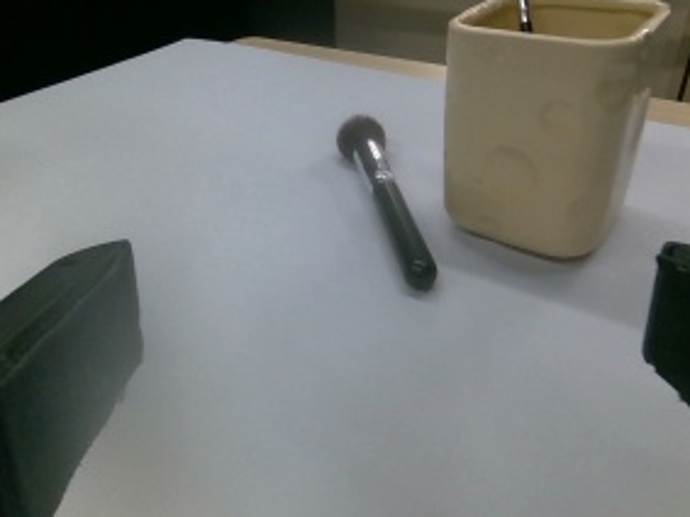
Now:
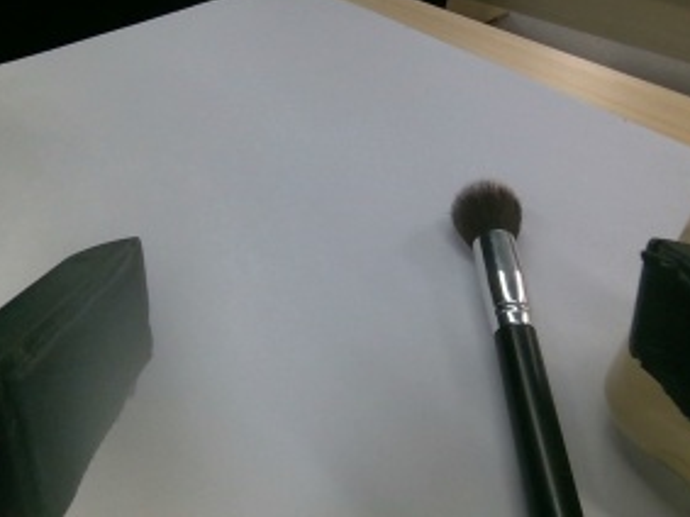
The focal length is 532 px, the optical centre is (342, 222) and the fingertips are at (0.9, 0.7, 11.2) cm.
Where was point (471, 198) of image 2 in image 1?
[347, 127]
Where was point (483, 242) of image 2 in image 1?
[359, 150]
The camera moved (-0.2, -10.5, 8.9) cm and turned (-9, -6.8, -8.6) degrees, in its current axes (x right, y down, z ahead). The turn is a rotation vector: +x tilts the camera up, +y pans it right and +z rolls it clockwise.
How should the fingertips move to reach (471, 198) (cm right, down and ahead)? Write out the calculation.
In image 1: (347, 127)
Lens distortion: small
Without the rotation = (347, 127) rotated by (9, 6.8, 8.6) degrees = (433, 43)
Parallax in y = 43 − 198 = -155 px
Pixels from centre = 43 − 222 = -179 px
Depth = (focal length × move down − pixels from centre × move ahead) ÷ parallax = (532 × (-10.5) − (-179) × 8.9) ÷ (-155) = (-5586 − (-1593.1)) ÷ (-155) = -3992.9 ÷ (-155) = 25.8 cm
Right of the camera = (x − centre x) × depth ÷ focal length = (471 − 342) × 25.8 ÷ 532 = 6.3 cm
Down from the camera = (y − centre y) × depth ÷ focal length = (198 − 222) × 25.8 ÷ 532 = -1.2 cm
From the fingertips = (right, down, depth) − fingertips = (6.3, -1.2, 25.8) − (0.9, 0.7, 11.2) = (5.4, -1.9, 14.6) cm
Between the fingers? no
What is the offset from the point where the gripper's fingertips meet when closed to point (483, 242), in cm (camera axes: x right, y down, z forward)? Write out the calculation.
In image 1: (359, 150)
Lens distortion: small
Without the rotation = (359, 150) rotated by (9, 6.8, 8.6) degrees = (442, 70)
Parallax in y = 70 − 242 = -172 px
Pixels from centre = 70 − 222 = -152 px
Depth = (focal length × move down − pixels from centre × move ahead) ÷ parallax = (532 × (-10.5) − (-152) × 8.9) ÷ (-172) = (-5586 − (-1352.8)) ÷ (-172) = -4233.2 ÷ (-172) = 24.6 cm
Right of the camera = (x − centre x) × depth ÷ focal length = (483 − 342) × 24.6 ÷ 532 = 6.5 cm
Down from the camera = (y − centre y) × depth ÷ focal length = (242 − 222) × 24.6 ÷ 532 = 0.9 cm
From the fingertips = (right, down, depth) − fingertips = (6.5, 0.9, 24.6) − (0.9, 0.7, 11.2) = (5.6, 0.2, 13.4) cm
Between the fingers? no
